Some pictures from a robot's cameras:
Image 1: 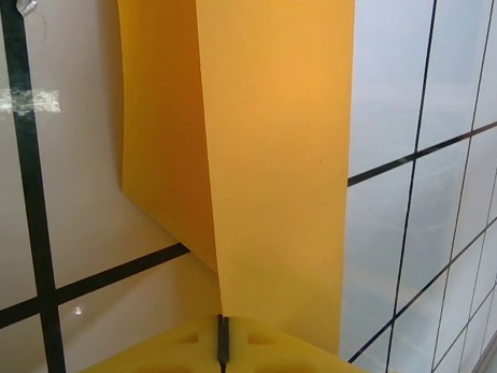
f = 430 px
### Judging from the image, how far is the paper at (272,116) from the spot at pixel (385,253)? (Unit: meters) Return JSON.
{"value_m": 0.149}

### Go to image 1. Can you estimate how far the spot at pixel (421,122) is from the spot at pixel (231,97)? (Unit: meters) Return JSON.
{"value_m": 0.165}

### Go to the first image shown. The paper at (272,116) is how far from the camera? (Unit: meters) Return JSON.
{"value_m": 0.108}

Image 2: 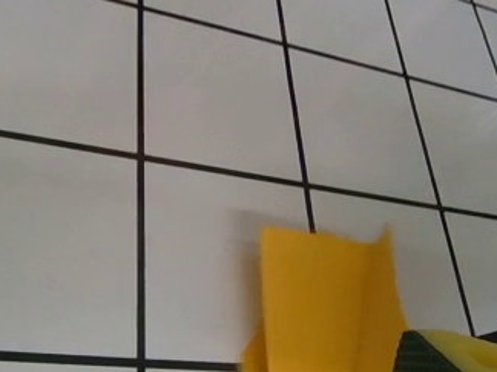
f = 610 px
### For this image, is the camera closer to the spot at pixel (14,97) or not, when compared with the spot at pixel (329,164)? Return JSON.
{"value": true}

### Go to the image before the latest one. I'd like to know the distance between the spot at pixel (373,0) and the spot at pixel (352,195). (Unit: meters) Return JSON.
{"value_m": 0.078}

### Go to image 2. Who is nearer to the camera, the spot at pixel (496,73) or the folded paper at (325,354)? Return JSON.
{"value": "folded paper at (325,354)"}

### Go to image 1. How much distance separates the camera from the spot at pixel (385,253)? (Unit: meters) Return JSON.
{"value_m": 0.230}

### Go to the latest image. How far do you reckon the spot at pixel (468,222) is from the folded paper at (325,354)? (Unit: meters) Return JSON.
{"value_m": 0.155}

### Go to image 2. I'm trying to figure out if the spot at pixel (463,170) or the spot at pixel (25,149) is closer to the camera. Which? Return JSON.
{"value": "spot at pixel (25,149)"}

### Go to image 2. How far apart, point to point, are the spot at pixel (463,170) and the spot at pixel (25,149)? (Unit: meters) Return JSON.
{"value_m": 0.291}

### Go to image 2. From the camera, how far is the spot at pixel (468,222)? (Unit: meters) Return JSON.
{"value_m": 0.408}

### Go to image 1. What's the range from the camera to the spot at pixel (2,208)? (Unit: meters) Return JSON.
{"value_m": 0.077}

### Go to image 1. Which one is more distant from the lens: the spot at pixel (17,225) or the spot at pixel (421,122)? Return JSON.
{"value": "spot at pixel (421,122)"}

